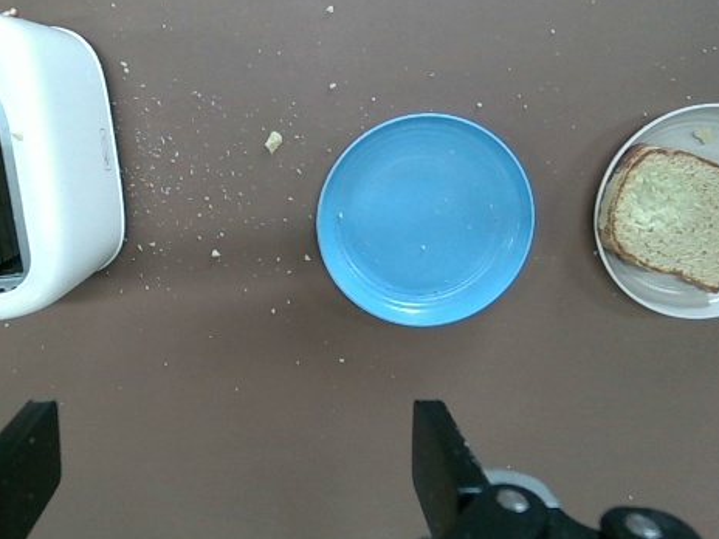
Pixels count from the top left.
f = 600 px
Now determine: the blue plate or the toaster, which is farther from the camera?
Between the blue plate and the toaster, the greater distance from the camera belongs to the blue plate.
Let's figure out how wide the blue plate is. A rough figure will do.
The blue plate measures 20 centimetres across.
